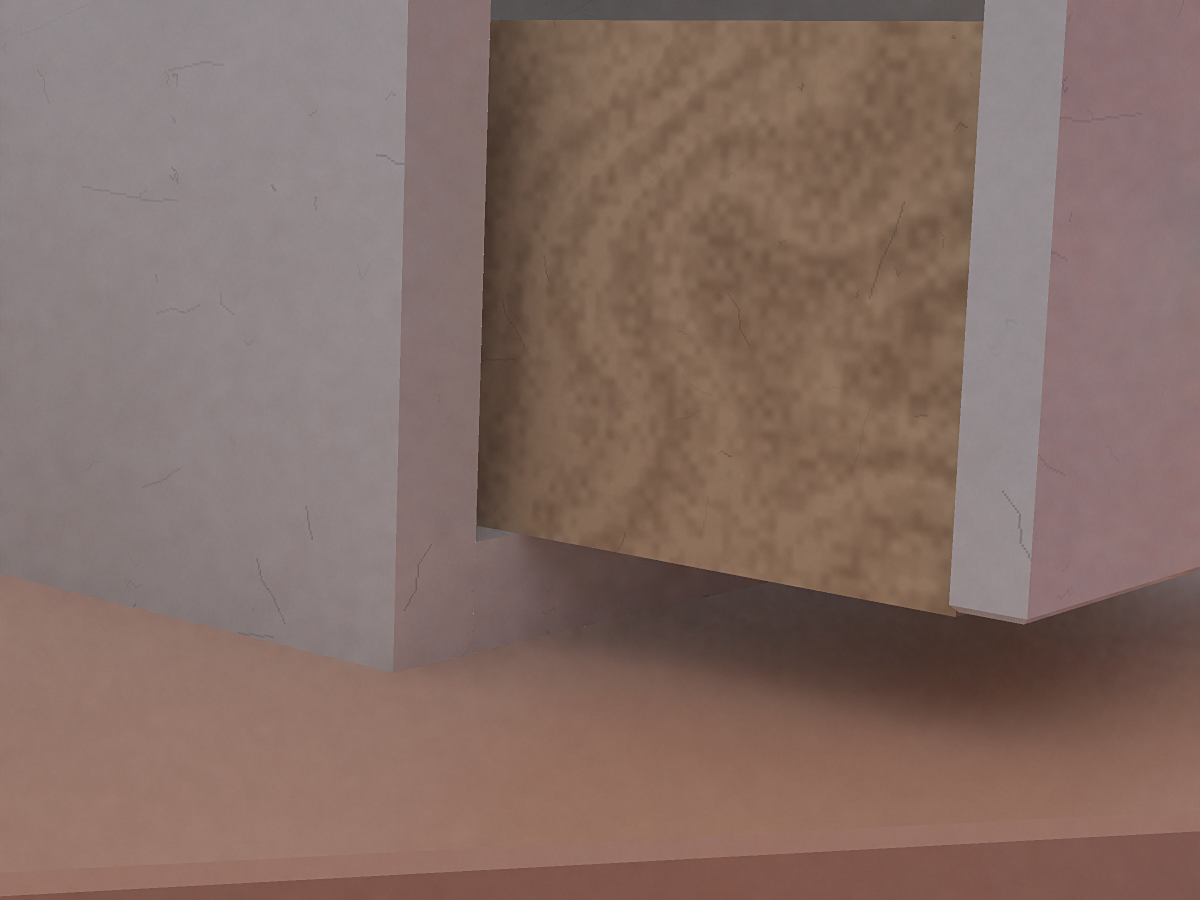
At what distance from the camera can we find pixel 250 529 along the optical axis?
358mm

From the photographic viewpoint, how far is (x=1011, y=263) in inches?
11.75

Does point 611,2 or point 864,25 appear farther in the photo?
point 611,2

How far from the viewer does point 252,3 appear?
0.347m

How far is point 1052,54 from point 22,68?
0.598 feet

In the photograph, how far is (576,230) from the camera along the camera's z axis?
0.348 metres

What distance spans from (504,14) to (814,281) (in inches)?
12.65

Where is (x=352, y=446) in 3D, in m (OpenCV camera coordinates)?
(-0.037, -0.001, 0.342)

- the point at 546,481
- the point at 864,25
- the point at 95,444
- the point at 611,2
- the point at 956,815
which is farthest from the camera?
the point at 611,2

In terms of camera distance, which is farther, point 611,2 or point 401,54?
point 611,2

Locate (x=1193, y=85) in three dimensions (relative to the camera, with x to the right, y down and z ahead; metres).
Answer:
(0.084, -0.052, 0.322)

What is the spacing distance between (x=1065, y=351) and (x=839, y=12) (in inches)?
10.62

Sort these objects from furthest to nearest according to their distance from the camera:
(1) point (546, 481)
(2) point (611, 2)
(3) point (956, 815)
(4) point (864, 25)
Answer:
(2) point (611, 2) → (1) point (546, 481) → (4) point (864, 25) → (3) point (956, 815)

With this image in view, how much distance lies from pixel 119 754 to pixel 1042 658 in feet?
0.499

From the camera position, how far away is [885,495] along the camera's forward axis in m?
0.317

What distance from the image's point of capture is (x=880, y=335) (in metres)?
0.315

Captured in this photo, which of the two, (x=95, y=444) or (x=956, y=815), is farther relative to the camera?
(x=95, y=444)

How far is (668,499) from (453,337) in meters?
0.041

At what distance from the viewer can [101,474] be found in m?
0.381

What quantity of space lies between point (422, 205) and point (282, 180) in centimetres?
2.6

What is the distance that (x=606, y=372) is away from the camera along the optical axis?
346 millimetres

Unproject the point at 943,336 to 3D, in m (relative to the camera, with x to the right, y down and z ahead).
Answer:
(0.047, -0.015, 0.308)

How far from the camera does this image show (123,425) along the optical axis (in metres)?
0.376
